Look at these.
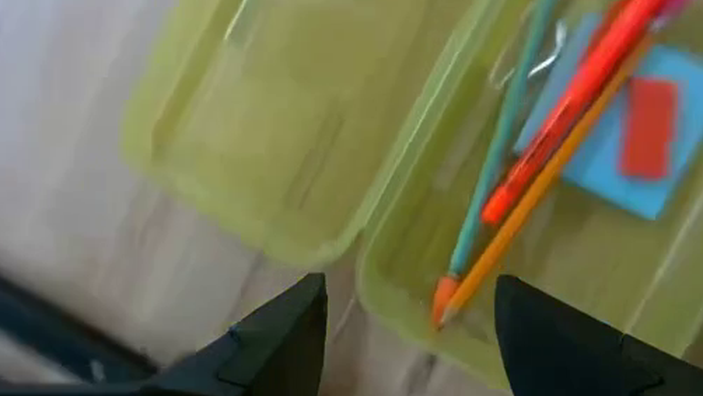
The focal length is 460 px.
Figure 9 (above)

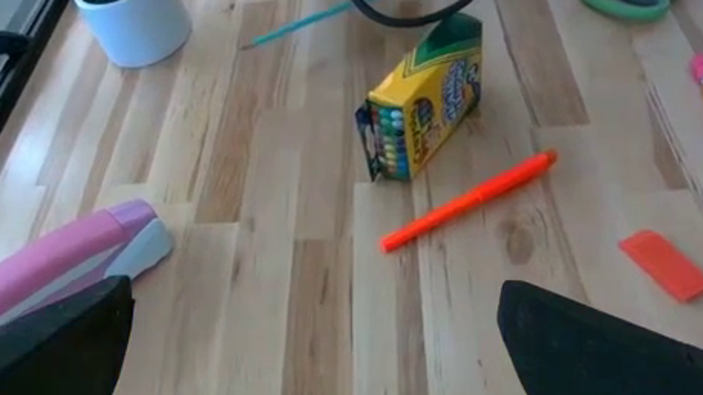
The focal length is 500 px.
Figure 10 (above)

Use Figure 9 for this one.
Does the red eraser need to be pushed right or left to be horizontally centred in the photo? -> left
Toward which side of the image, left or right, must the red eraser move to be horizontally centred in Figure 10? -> left
